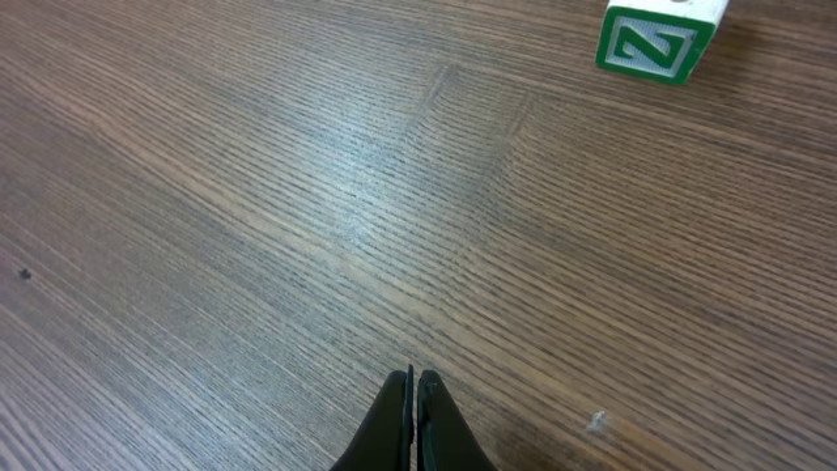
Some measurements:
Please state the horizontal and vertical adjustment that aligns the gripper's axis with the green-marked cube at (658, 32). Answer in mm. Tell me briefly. Move 72 mm to the right and 74 mm up.
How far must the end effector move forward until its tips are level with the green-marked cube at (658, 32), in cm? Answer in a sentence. In the pointing direction, the distance still to close between the jaws and the green-marked cube at (658, 32) is 7 cm.
